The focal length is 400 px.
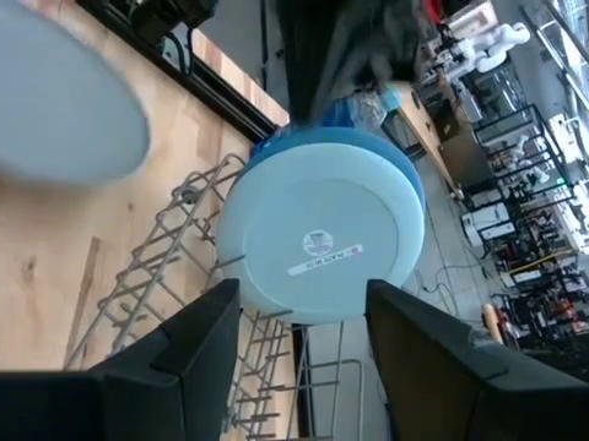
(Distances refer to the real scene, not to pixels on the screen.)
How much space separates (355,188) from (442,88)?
10.588 feet

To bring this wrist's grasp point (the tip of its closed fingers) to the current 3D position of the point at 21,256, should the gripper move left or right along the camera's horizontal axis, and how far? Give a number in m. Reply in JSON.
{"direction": "left", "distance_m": 0.255}

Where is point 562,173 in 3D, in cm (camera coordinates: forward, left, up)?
(508.5, -327.8, 58.1)

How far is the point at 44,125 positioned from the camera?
1.307 ft

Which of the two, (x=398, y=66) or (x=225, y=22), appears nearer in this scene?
(x=398, y=66)

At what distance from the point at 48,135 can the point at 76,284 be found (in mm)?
160

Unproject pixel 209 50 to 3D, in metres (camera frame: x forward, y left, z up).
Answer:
(0.760, 0.167, 0.330)

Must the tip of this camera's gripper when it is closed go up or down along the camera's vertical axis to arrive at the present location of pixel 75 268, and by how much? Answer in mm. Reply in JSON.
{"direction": "down", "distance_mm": 30}

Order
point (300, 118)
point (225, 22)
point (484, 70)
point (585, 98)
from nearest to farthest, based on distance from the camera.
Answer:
point (300, 118), point (225, 22), point (484, 70), point (585, 98)

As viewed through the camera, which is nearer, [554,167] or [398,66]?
[398,66]

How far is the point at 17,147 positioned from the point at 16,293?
14.1 centimetres

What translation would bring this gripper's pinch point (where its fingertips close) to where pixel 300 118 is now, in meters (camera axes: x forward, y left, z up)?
(0.126, 0.000, 0.080)

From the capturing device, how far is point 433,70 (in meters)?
3.34

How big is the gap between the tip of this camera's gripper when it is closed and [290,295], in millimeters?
410

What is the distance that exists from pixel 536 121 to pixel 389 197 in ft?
17.86

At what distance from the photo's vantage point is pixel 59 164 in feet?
1.27

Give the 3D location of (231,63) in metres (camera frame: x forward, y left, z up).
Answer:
(0.819, 0.133, 0.329)

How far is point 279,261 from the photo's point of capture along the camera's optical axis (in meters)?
0.49

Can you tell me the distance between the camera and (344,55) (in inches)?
9.43

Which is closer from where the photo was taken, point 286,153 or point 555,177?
point 286,153

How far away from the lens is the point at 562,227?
5.07m

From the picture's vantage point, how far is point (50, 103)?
1.360ft

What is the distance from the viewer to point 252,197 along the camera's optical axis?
466mm

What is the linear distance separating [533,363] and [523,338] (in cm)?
296.3

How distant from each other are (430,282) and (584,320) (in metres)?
2.40

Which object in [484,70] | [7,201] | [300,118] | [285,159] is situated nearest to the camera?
[300,118]

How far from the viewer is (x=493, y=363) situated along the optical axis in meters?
0.06
